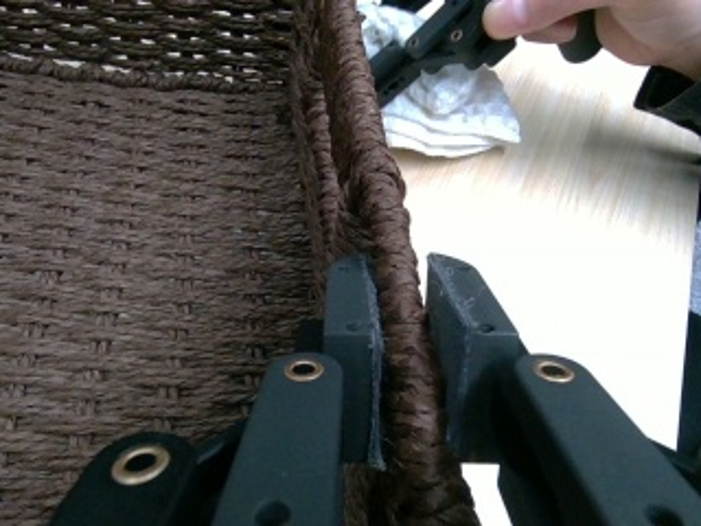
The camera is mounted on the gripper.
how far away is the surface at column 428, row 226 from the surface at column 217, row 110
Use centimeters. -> I'd say 13.2 centimetres.
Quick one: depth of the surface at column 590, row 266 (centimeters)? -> About 25.7 centimetres.
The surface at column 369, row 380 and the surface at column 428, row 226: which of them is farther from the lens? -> The surface at column 428, row 226 sits farther back.
